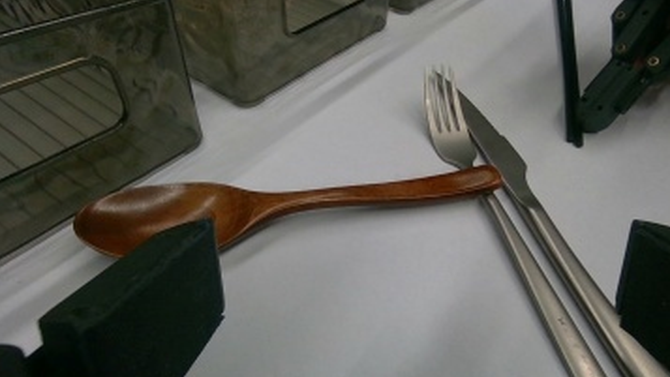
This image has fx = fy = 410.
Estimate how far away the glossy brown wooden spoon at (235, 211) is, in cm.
17.5
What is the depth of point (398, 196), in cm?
19.1
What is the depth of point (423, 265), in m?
0.180
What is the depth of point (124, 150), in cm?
17.7
